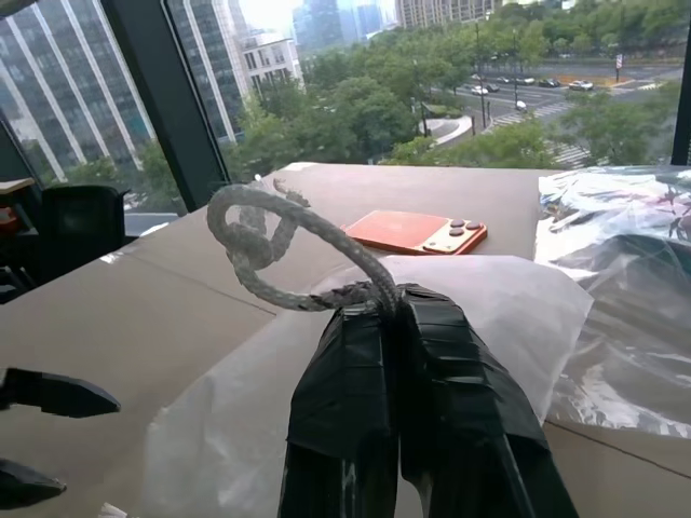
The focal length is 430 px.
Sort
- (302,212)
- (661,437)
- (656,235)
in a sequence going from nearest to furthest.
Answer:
1. (302,212)
2. (661,437)
3. (656,235)

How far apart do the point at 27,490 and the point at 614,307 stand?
35.1cm

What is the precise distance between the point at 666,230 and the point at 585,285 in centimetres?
6.5

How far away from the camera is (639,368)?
0.773 ft

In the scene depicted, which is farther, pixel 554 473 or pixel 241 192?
pixel 241 192

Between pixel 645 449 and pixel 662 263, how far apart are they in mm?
127

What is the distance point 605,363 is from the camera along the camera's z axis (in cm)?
24.3

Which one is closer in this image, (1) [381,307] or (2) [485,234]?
(1) [381,307]

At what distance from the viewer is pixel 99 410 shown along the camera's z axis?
0.270m

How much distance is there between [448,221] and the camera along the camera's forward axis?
0.467 metres

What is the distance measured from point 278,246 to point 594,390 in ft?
0.731

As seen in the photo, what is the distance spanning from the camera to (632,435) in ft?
0.695

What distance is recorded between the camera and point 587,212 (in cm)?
35.1

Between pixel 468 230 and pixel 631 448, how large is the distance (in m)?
0.259

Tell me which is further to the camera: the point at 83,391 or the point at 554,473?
the point at 83,391

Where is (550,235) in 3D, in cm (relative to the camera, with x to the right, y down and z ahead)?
(17.8, -2.0, 36.0)

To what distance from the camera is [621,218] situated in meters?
0.320

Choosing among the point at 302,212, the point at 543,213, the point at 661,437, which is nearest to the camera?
the point at 302,212

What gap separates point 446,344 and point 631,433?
0.681ft

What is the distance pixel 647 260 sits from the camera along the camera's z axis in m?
0.279

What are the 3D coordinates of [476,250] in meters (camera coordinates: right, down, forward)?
(0.134, -0.008, 0.419)

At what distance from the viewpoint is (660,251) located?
277 mm

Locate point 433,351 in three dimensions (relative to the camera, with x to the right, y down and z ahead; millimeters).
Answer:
(15, 14, 67)
